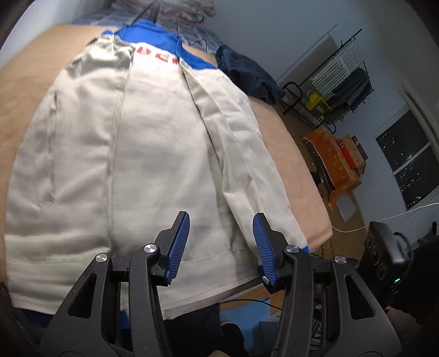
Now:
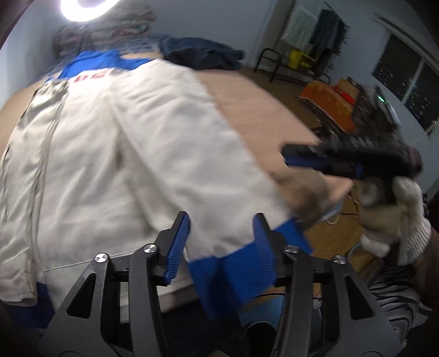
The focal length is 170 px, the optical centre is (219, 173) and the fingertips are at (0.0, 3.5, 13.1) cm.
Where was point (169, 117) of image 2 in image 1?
[240, 147]
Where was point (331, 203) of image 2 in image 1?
[317, 244]
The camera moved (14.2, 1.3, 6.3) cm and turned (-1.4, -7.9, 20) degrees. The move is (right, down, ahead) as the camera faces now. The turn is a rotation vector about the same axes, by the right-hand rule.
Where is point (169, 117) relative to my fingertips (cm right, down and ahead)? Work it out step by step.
Match in image 1: (240, 147)
Lens distortion: small
Without the rotation = (240, 147) rotated by (1.4, 7.9, -20) degrees = (253, 132)
Disparity in x = 253 − 169 = 84 px
Pixels from centre = 253 − 219 = 34 px
Depth = (focal length × move right − pixels from centre × move ahead) / disparity = (170 × 14.2 − 34 × 6.3) / 84 = (2414 − 214.2) / 84 = 2199.8 / 84 = 26.2 cm
Right of the camera ≈ -8.1 cm
Down from the camera ≈ -9.2 cm
From the fingertips = (right, down, depth) − fingertips = (-8.1, -9.2, 26.2) − (0.0, 3.5, 13.1) = (-8.1, -12.7, 13.1) cm
Is that point where the fingertips would close? no
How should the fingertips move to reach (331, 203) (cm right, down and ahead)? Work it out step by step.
Match in image 1: (317, 244)
Lens distortion: too large to triangulate
Depth ≈ 25.4 cm
Right of the camera ≈ 20.3 cm
Down from the camera ≈ 5.3 cm
From the fingertips = (right, down, depth) − fingertips = (20.3, 5.3, 25.4) − (0.0, 3.5, 13.1) = (20.3, 1.8, 12.3) cm
Is that point where the fingertips would close? no
